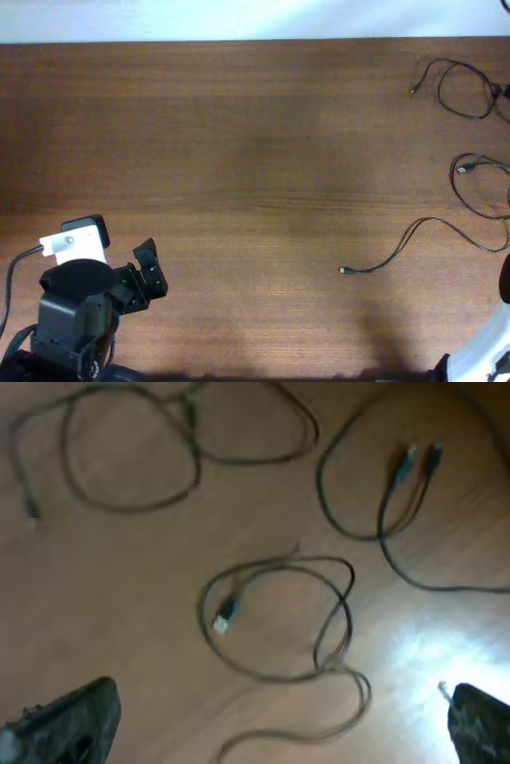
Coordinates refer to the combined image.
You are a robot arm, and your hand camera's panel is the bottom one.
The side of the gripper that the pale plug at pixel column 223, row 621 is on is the left.
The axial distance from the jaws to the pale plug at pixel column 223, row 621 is 22.3 centimeters.
